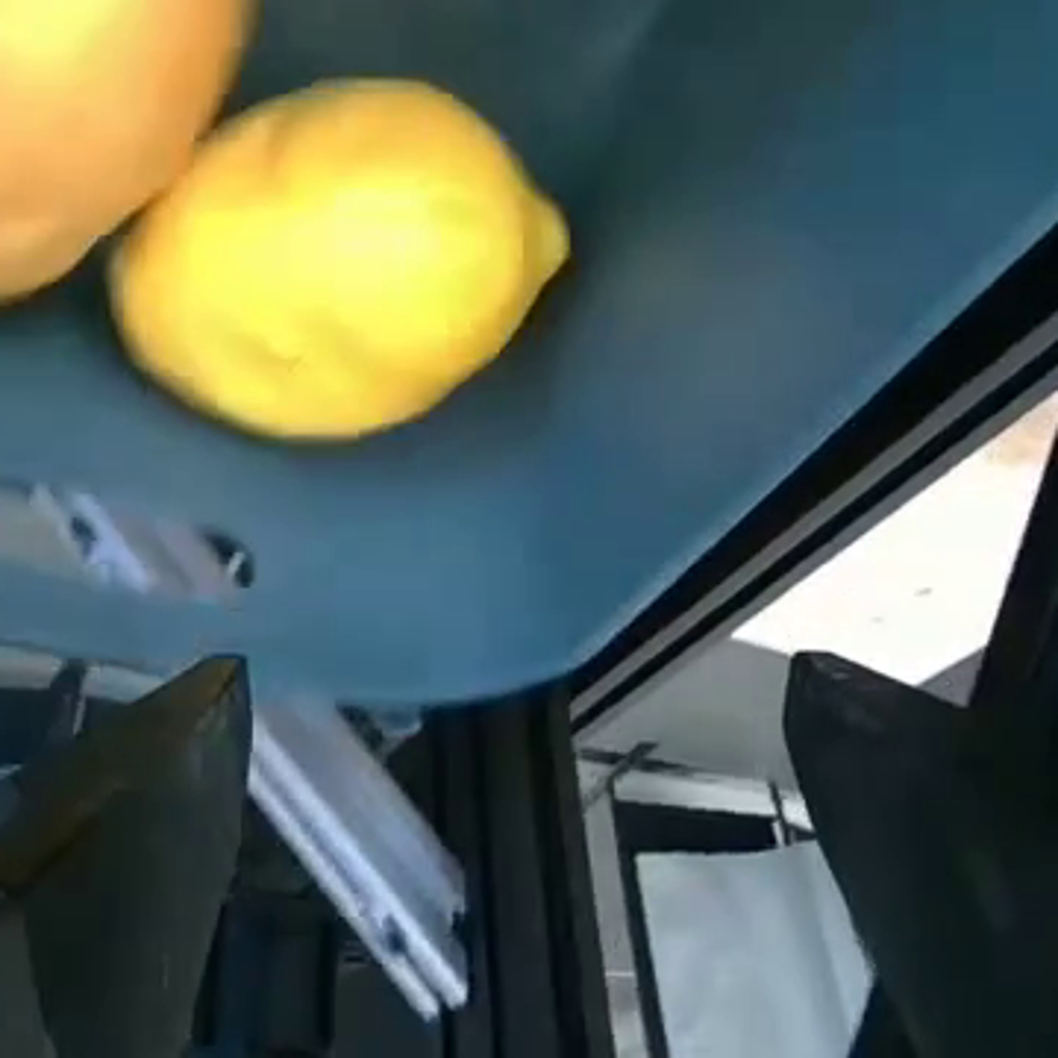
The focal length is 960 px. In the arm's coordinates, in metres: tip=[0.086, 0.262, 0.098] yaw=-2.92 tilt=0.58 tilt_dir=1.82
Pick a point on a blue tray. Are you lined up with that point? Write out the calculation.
Blue tray: at (668, 351)
Where the gripper would land: (507, 327)
Gap right in the image ~ 0.025 m
Gap up in the image ~ -0.003 m
Image right, in the arm's axes = (cos(yaw), sin(yaw)) = (cos(-2.92), sin(-2.92)) = (-0.976, -0.220)
Image up, in the arm's axes = (-sin(yaw), cos(yaw)) = (0.220, -0.976)
Move = gap right * image right + gap up * image up = 0.025 * (-0.976, -0.220) + (-0.003) * (0.220, -0.976) = (-0.025, -0.003) m
Target = tip + move = (0.086, 0.262) + (-0.025, -0.003) = (0.061, 0.259) m
Distance to move = sqrt((-0.025)**2 + (-0.003)**2) = 0.025 m
Lined up (within 0.02 m)? 0.025 >= 0.02, so no
